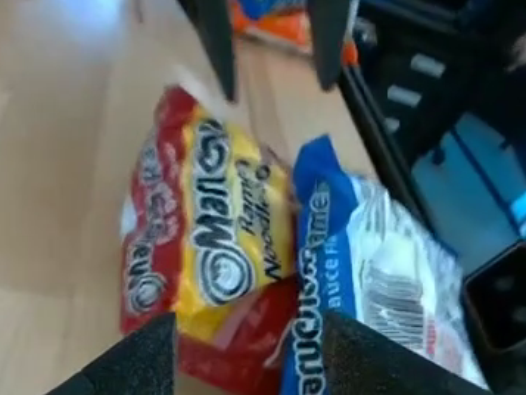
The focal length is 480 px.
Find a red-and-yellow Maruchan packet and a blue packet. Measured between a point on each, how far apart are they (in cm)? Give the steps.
Red-and-yellow Maruchan packet: pixel (207, 221), depth ~ 15.8 cm
Blue packet: pixel (380, 273), depth ~ 15.3 cm
Offset across the image ~ 5.8 cm
Depth offset = 15.8 - 15.3 = 0.5 cm
Distance = sqrt(offset across the image**2 + depth offset**2) = sqrt(5.8**2 + 0.5**2) = 5.8 cm
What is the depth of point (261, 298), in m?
0.155
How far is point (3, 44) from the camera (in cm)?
28.3
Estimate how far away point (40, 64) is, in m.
0.282
